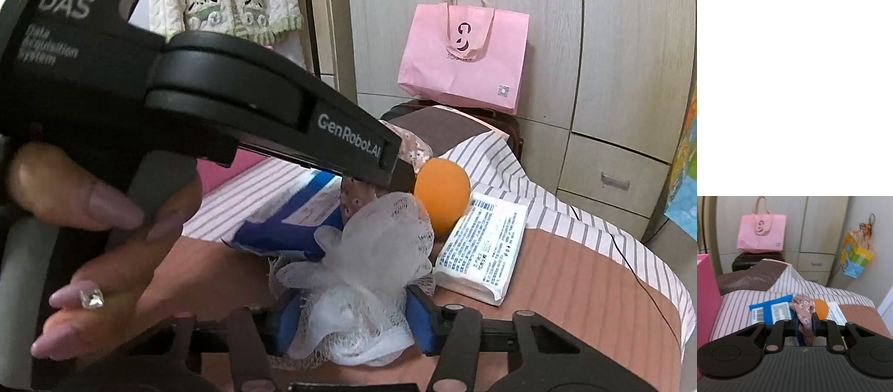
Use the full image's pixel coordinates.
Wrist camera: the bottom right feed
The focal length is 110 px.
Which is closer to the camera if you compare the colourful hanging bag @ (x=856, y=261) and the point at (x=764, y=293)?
point at (x=764, y=293)
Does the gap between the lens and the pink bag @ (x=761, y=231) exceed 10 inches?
yes
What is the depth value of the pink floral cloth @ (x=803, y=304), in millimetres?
143
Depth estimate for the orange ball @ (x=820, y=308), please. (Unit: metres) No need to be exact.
0.17
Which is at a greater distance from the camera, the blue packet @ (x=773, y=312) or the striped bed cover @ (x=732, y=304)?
striped bed cover
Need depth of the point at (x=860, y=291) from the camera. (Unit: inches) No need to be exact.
25
